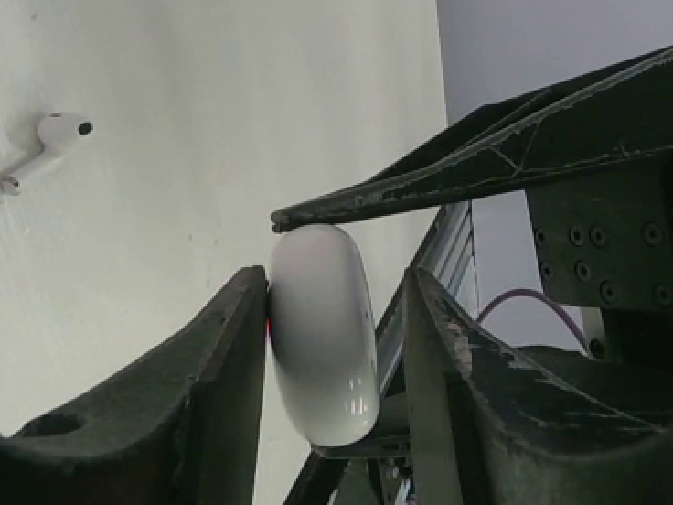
<question>Please tell me whether the point at (x=483, y=50) or the point at (x=103, y=408) is farther from the camera. Tell me briefly.</question>
<answer>The point at (x=483, y=50) is the farther one.</answer>
<question>Please tell me whether the point at (x=213, y=310) or the point at (x=33, y=293) is farther from the camera. Tell me briefly.</question>
<answer>The point at (x=33, y=293) is the farther one.</answer>
<question>Please tell me whether the point at (x=602, y=198) or the point at (x=57, y=227) is farther from the camera. Tell me briefly.</question>
<answer>The point at (x=57, y=227) is the farther one.</answer>
<question>what depth is the point at (x=2, y=169) at
Tell me briefly.</question>
<answer>0.204 meters from the camera.</answer>
